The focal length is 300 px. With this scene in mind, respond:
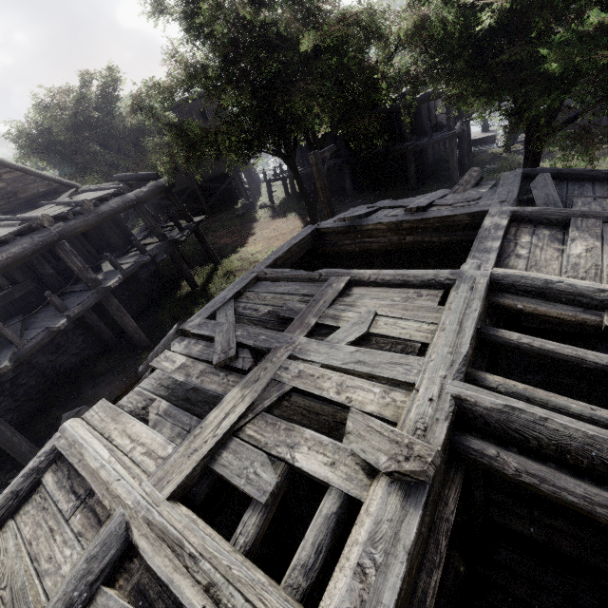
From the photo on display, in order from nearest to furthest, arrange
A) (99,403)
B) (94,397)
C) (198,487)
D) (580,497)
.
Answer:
(580,497) → (198,487) → (99,403) → (94,397)

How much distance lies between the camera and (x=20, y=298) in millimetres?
10438

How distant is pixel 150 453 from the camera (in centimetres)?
355

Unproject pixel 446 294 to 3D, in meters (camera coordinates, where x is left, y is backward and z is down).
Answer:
(-2.18, -4.62, -0.14)

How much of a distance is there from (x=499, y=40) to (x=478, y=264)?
7.20 metres

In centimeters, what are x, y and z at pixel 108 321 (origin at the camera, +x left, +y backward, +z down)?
(851, -1326, 77)

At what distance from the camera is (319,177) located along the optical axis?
34.2 feet

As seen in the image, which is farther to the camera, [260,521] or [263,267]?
[263,267]

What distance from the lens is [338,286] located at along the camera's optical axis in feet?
17.6

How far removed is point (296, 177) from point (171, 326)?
10.3 meters

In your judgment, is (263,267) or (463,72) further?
(463,72)

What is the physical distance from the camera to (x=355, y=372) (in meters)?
3.65

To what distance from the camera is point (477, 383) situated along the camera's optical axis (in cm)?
329

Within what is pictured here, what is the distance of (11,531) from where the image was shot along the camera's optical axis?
11.9 ft

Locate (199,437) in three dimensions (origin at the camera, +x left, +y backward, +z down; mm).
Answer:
(1188, -3473, 1525)

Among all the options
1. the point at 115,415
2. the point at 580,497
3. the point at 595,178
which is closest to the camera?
the point at 580,497

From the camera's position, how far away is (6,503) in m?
3.85

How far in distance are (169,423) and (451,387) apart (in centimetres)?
348

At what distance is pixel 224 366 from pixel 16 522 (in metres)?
3.04

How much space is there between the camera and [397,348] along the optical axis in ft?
12.7

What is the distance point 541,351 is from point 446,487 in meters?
1.98

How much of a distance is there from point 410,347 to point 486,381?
0.88m

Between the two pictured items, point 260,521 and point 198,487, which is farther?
point 198,487
